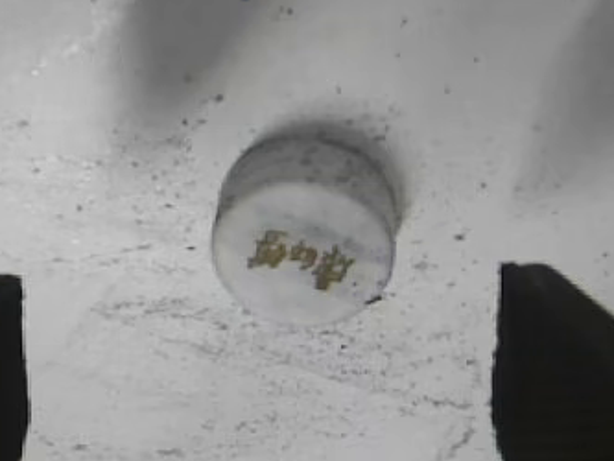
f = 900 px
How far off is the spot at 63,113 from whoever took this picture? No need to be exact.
144 millimeters.
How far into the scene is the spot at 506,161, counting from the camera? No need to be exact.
143 millimeters.
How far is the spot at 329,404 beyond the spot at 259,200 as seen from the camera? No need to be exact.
41 millimeters.
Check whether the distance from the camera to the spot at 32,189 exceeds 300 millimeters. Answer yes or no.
No.
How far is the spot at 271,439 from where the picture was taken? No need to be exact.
184 millimeters.
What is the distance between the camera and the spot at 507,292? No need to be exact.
114 millimeters.
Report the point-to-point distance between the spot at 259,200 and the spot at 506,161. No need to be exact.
40 millimeters.
